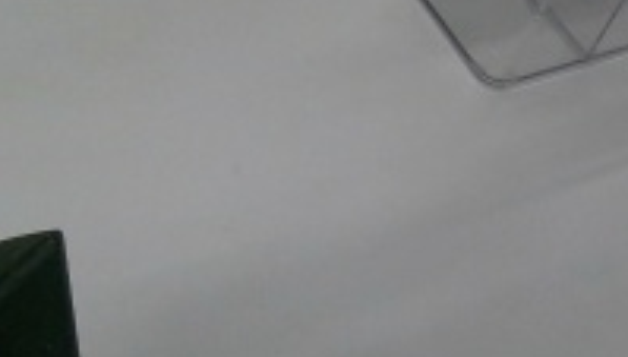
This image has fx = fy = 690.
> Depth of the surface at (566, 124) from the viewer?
0.227 metres.
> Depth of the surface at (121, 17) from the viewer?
0.234 metres.
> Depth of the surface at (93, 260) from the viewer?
0.182 metres.
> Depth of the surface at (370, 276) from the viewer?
0.187 metres.
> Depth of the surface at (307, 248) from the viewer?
0.190 metres.
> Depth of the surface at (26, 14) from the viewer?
0.231 metres.
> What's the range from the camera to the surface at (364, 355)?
0.173 metres from the camera.
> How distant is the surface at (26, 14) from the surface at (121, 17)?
Around 0.029 metres, point to point.
